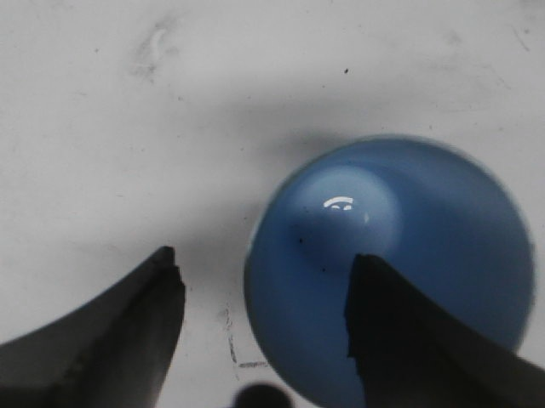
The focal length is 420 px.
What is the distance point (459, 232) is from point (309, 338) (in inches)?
2.55

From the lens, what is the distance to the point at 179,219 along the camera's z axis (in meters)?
0.191

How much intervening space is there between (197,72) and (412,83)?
96 millimetres

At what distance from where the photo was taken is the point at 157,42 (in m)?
0.187

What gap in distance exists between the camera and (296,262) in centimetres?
18.7

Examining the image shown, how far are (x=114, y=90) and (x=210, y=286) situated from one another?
99 mm

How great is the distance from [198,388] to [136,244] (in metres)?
0.074

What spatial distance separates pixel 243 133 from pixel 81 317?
0.123 meters

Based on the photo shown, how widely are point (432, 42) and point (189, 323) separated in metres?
0.168

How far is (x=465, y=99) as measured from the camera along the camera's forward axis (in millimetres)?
187

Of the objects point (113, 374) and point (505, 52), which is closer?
point (113, 374)

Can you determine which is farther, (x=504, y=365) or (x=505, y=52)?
(x=505, y=52)

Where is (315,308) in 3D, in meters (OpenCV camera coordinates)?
(0.016, 0.048, 0.163)

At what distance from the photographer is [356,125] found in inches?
7.41

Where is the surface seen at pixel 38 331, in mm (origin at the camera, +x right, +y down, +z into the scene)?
(-41, 25, 73)

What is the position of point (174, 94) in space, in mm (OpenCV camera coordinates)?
(-44, -41, 188)

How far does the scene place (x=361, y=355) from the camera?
4.32 inches

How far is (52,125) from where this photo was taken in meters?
0.189

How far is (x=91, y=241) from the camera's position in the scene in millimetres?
192

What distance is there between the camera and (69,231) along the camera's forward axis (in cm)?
19.2

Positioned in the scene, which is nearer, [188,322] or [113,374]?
[113,374]
